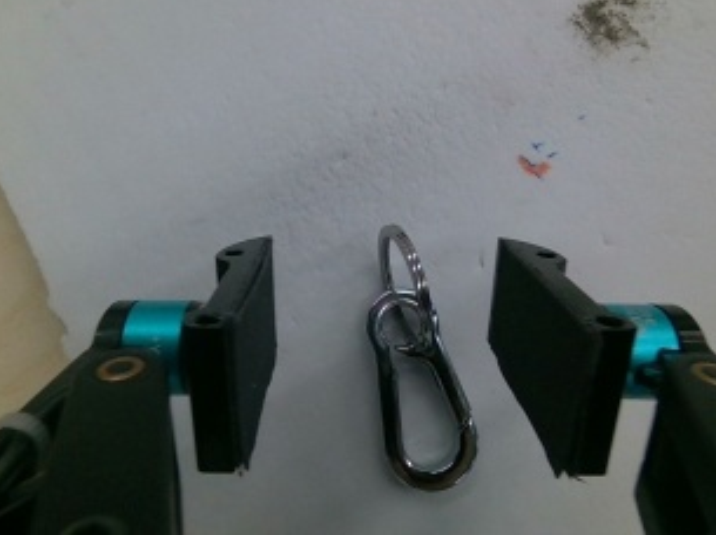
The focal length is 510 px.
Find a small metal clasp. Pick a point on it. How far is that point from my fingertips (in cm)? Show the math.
Where the fingertips would meet: pixel (379, 287), depth ≈ 11.4 cm
Small metal clasp: pixel (423, 346), depth ≈ 13.1 cm
Forward = object depth - fingertip depth = 13.1 - 11.4 = 1.7 cm
Right of the fingertips ≈ 1.3 cm
Down from the fingertips ≈ 1.6 cm
Straight-line distance = sqrt(forward^2 + right^2 + down^2) = sqrt(1.7^2 + 1.3^2 + 1.6^2) = 2.7 cm
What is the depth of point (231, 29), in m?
0.153
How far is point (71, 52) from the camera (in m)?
0.151
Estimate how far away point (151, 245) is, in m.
0.140
